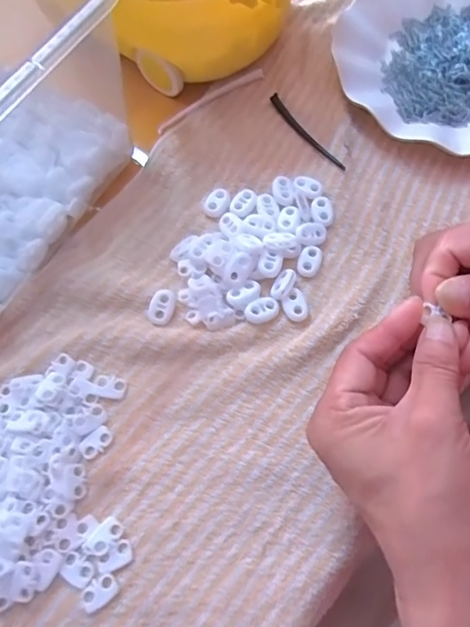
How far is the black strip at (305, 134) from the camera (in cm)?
38.6
